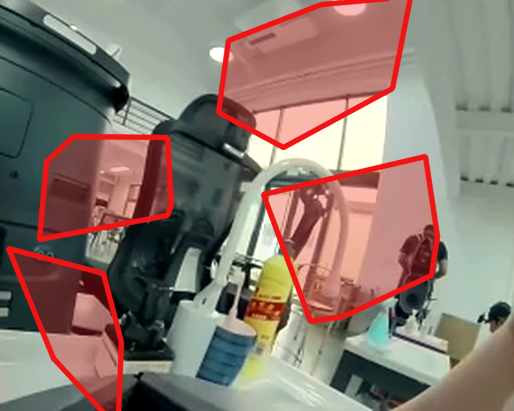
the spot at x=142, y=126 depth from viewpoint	568 cm
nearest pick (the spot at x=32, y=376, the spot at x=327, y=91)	the spot at x=32, y=376
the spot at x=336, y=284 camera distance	46 cm
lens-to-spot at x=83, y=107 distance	53 cm
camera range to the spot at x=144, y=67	549 cm
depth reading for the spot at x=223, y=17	495 cm
